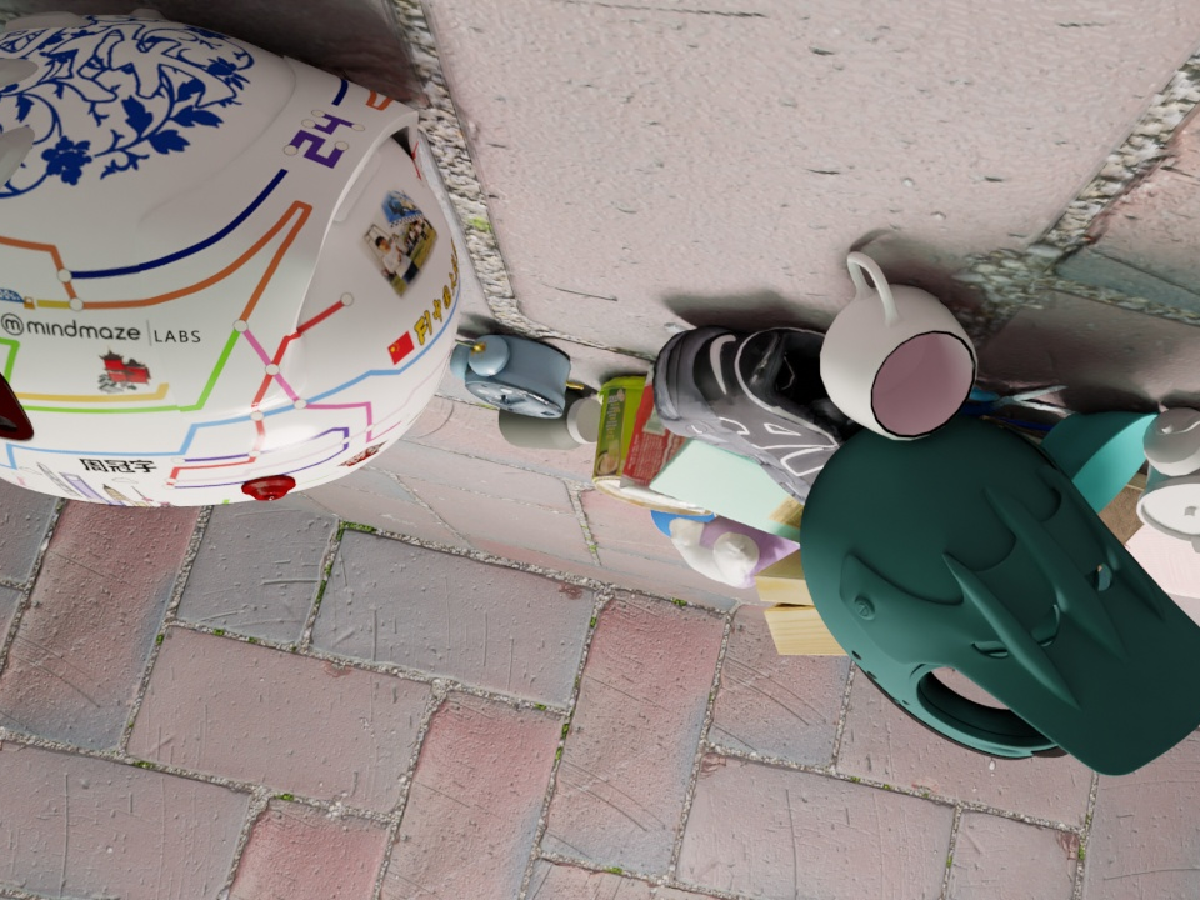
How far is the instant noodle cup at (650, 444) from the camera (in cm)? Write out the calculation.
Endpoints: (645, 376), (645, 508)
Actual size ~ 12.3 cm
Apparent size = 508 - 376 = 132 px
Focal length ~ 1150 px
Distance = focal length * actual size / apparent size = 1150 * 12.3 / 132 = 107.2 cm
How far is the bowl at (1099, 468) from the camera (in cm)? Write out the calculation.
Endpoints: (1156, 415), (1079, 492)
Actual size ~ 8.0 cm
Apparent size = sqrt((1156 - 1079)**2 + (492 - 415)**2) = 109 px
Distance = focal length * actual size / apparent size = 1150 * 8.0 / 109 = 84.4 cm
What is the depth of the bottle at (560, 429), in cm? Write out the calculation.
Endpoints: (501, 435), (601, 406)
Actual size ~ 10.3 cm
Apparent size = sqrt((601 - 501)**2 + (435 - 406)**2) = 104 px
Distance = focal length * actual size / apparent size = 1150 * 10.3 / 104 = 113.9 cm
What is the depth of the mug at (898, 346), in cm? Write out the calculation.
Endpoints: (832, 322), (964, 401)
Actual size ~ 9.3 cm
Apparent size = sqrt((964 - 832)**2 + (401 - 322)**2) = 154 px
Distance = focal length * actual size / apparent size = 1150 * 9.3 / 154 = 69.4 cm
